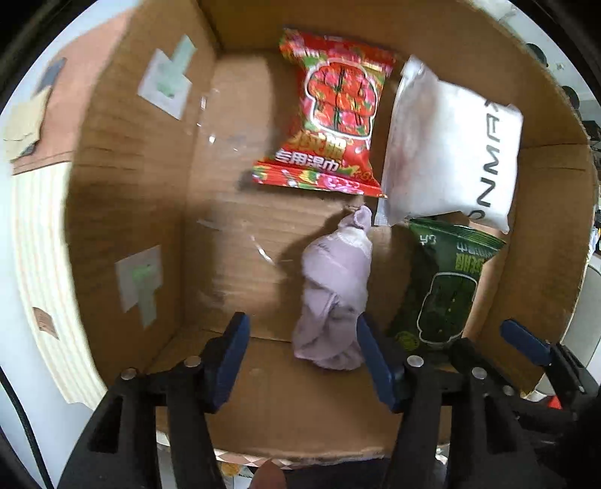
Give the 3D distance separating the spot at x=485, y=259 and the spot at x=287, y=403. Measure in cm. 16.1 centimetres
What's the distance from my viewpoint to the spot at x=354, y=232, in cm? 13.0 centimetres
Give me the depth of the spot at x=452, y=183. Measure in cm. 10.9 centimetres
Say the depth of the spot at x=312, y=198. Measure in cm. 15.5 centimetres
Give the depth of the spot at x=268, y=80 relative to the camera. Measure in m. 0.130 metres
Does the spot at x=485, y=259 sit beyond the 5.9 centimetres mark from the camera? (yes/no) yes
